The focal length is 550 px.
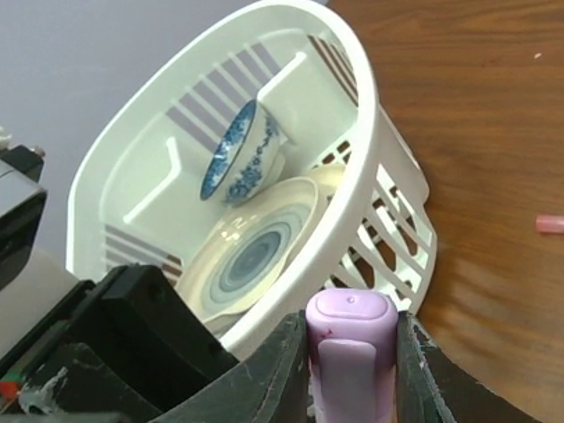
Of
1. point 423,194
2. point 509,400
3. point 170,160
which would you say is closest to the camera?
point 509,400

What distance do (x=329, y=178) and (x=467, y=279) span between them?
0.616 feet

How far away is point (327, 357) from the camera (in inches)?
5.28

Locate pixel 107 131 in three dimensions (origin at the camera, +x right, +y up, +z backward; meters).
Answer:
(-0.191, 0.087, -0.646)

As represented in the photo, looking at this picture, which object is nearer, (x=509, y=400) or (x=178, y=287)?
(x=509, y=400)

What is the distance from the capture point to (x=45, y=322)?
18.9 cm

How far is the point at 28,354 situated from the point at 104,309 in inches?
1.12

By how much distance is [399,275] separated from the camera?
1.466 feet

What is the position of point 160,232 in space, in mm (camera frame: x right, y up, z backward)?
(-134, -25, -637)

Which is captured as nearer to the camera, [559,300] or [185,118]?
[559,300]

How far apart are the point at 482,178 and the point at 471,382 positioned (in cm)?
40.8

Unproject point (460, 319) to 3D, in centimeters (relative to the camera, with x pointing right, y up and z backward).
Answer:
(13.9, -8.5, -40.9)

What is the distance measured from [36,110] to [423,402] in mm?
668

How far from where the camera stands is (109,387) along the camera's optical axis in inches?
6.77

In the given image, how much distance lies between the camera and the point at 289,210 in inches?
21.64

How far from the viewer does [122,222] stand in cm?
62.9

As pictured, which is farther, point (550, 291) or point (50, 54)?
point (50, 54)

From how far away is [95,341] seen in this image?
0.619 feet

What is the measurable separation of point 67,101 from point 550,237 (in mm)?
553

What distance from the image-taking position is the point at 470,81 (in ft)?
1.78

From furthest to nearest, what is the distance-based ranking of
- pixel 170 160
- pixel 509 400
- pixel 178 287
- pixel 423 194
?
pixel 170 160
pixel 178 287
pixel 423 194
pixel 509 400

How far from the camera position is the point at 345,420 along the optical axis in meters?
0.15

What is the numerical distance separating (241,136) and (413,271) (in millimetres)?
287
